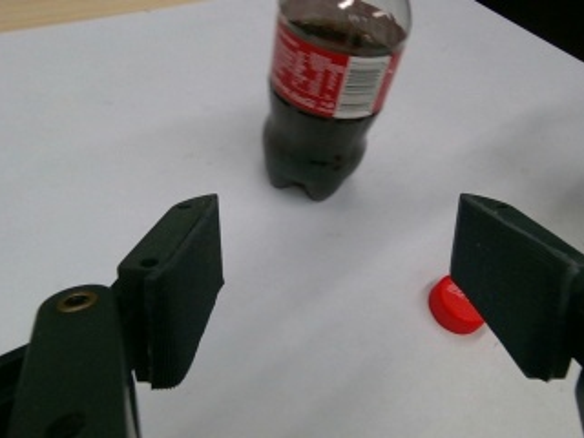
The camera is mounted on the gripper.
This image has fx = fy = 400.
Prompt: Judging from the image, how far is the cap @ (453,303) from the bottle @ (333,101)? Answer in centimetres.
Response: 11.7

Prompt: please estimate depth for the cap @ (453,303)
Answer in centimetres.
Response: 19.6

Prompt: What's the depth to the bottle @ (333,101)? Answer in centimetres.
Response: 18.1

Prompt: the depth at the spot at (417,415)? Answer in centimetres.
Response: 17.2

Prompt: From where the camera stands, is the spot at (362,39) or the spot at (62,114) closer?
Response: spot at (362,39)

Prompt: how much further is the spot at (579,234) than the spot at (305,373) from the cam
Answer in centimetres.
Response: 8.1

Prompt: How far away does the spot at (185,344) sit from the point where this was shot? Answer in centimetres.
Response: 8.0

